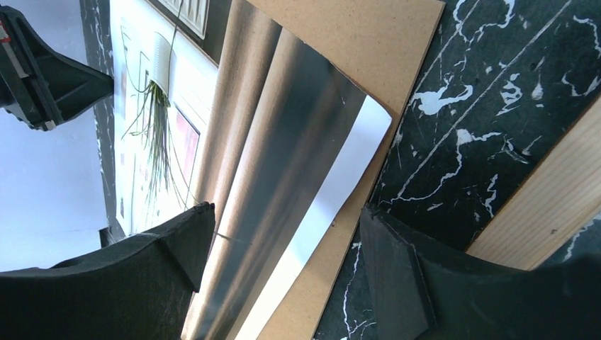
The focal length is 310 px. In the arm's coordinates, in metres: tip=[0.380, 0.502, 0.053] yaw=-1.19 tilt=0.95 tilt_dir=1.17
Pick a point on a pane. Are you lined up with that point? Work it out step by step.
Pane: at (283, 142)
Spot straight below the gripper: (320, 196)
Error right in the picture ≈ -0.027 m
Error up in the picture ≈ 0.027 m
Picture right, in the arm's axes = (cos(yaw), sin(yaw)) = (cos(-1.19), sin(-1.19)) = (0.372, -0.928)
Picture up, in the arm's axes = (-sin(yaw), cos(yaw)) = (0.928, 0.372)
Move = error right · picture right + error up · picture up = -0.027 · (0.372, -0.928) + 0.027 · (0.928, 0.372) = (0.015, 0.035) m
Goal = tip + move = (0.380, 0.502) + (0.015, 0.035) = (0.395, 0.537) m
Length of the move = √(0.015² + 0.035²) = 0.038 m
Lined up (within 0.02 m)? 0.038 ≥ 0.02, so no
